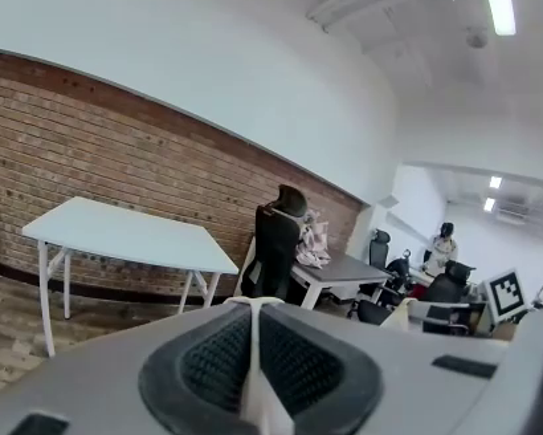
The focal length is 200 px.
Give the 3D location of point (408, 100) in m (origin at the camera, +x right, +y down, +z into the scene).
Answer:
(2.048, -1.665, 2.369)

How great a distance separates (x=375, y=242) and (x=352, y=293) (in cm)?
92.6

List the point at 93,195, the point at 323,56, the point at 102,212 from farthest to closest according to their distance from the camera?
the point at 323,56 → the point at 93,195 → the point at 102,212

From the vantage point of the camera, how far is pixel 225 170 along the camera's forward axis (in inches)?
57.67

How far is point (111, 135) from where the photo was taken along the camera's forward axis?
95.3 cm

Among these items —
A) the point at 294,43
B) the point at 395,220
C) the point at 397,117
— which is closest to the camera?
the point at 294,43

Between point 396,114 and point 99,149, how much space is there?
138.19 inches

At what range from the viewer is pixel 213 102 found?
3.755 ft

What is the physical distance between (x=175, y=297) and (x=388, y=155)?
3074 millimetres

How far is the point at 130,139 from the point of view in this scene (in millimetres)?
1027

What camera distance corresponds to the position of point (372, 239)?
256.8 cm

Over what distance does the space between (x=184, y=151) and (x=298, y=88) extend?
1069 millimetres

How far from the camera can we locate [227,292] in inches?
69.86

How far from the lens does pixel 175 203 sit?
4.304ft

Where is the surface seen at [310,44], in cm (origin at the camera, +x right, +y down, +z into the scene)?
(38.5, -153.6, 142.0)

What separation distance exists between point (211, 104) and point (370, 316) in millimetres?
2002

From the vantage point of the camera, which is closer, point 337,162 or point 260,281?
point 260,281

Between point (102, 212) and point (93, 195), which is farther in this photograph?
point (93, 195)

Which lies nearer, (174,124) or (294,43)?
(174,124)

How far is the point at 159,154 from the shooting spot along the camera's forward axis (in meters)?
1.160

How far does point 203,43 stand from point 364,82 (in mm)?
1878

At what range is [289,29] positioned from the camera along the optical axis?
126.8 centimetres

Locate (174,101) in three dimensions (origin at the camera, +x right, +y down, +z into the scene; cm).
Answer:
(-58.2, -70.0, 100.7)
